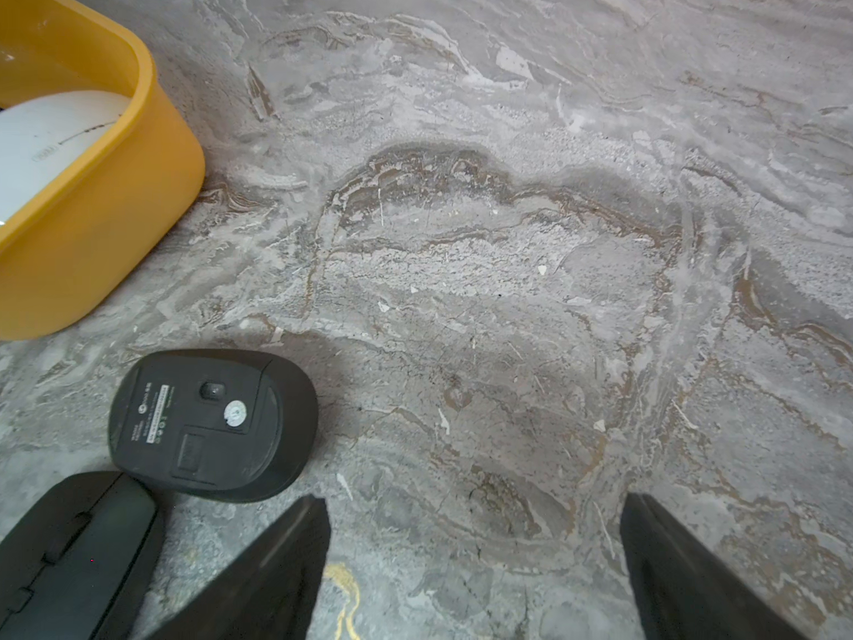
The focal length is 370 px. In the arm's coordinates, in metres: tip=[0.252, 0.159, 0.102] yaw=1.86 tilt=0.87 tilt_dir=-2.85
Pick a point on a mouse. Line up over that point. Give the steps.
Mouse: pixel (61, 583)
Going straight down, the gripper lands at: (480, 496)
Error right in the image ≈ -0.163 m
Error up in the image ≈ -0.029 m
Image right, in the arm's axes = (cos(yaw), sin(yaw)) = (cos(1.86), sin(1.86)) = (-0.285, 0.958)
Image up, in the arm's axes = (-sin(yaw), cos(yaw)) = (-0.958, -0.285)
Move = error right × image right + error up × image up = -0.163 × (-0.285, 0.958) + (-0.029) × (-0.958, -0.285) = (0.074, -0.148) m
New position = tip + move = (0.252, 0.159) + (0.074, -0.148) = (0.326, 0.011) m
Distance to move = √(0.074² + (-0.148)²) = 0.165 m
Lined up to begin with (within 0.02 m)? 0.165 ≥ 0.02, so no
